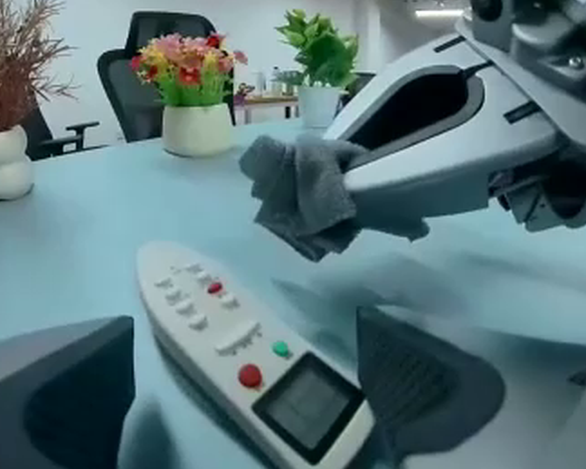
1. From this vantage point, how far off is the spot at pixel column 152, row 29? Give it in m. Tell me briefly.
I'd estimate 0.677 metres.
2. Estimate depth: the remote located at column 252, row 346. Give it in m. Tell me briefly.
It's about 0.102 metres away.
